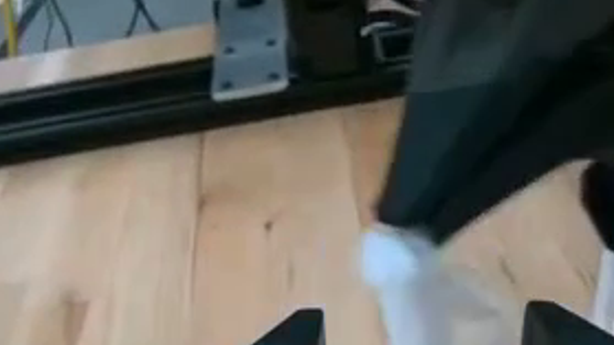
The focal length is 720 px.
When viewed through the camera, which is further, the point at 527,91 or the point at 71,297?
the point at 71,297

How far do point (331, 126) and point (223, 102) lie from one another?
7.3 centimetres

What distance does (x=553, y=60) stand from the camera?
16.4 cm

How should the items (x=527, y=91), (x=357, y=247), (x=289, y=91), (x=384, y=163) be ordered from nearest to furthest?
(x=527, y=91), (x=357, y=247), (x=384, y=163), (x=289, y=91)

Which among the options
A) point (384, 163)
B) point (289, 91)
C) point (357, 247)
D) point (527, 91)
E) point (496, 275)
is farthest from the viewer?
point (289, 91)

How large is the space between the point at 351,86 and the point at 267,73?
0.057 metres

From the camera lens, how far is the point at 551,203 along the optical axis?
1.173 ft

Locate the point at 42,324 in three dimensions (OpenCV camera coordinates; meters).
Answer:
(-0.128, 0.074, 0.355)

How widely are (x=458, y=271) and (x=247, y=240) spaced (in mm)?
115

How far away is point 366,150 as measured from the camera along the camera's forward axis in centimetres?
42.7

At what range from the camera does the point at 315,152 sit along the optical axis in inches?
17.08

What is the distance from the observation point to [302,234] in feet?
1.226

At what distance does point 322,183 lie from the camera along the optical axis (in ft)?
1.337

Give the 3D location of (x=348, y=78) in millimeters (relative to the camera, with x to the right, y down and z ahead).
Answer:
(28, -61, 467)

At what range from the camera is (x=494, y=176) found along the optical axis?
16.9cm

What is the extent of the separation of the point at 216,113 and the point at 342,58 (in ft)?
0.291

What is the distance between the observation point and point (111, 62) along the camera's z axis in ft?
1.905

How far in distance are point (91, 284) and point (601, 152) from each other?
0.276 metres

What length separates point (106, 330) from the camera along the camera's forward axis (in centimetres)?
34.2

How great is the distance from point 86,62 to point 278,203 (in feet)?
0.887

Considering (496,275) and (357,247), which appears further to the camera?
(357,247)

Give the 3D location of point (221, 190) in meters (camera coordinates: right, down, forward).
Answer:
(-0.049, 0.011, 0.421)
